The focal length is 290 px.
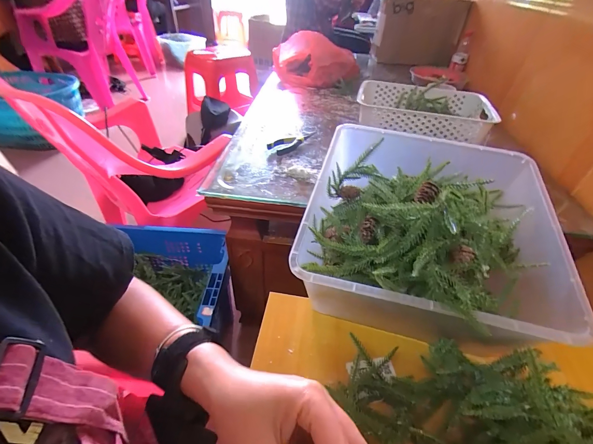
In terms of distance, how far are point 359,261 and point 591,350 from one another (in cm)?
40.1

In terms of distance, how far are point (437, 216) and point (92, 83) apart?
2.67 m

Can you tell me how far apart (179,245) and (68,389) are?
0.72m

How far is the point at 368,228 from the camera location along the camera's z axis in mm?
360

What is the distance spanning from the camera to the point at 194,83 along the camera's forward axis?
1904mm

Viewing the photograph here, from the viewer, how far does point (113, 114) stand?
3.378 ft

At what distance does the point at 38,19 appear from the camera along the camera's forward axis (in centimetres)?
189.5

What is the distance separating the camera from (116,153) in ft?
1.98

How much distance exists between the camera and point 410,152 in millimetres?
503

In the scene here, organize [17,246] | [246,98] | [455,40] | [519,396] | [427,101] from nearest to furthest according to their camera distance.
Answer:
1. [17,246]
2. [519,396]
3. [427,101]
4. [455,40]
5. [246,98]

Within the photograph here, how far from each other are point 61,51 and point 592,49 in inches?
113.00

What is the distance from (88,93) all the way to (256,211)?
8.154 ft

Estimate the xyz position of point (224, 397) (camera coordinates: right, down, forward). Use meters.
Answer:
(-0.049, 0.120, 0.201)

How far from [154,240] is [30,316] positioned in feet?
2.37

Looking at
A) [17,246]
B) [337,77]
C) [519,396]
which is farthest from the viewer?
[337,77]

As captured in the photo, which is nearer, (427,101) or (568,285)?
(568,285)

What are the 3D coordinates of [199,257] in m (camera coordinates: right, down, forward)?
(-0.299, 0.109, 0.902)

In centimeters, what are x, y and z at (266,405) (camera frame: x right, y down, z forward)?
(-1.9, 11.9, 18.9)

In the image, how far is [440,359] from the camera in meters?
0.33

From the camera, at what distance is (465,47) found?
1391mm

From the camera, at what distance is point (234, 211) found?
0.61 meters

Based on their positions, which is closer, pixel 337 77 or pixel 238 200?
pixel 238 200

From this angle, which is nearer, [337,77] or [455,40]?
[337,77]
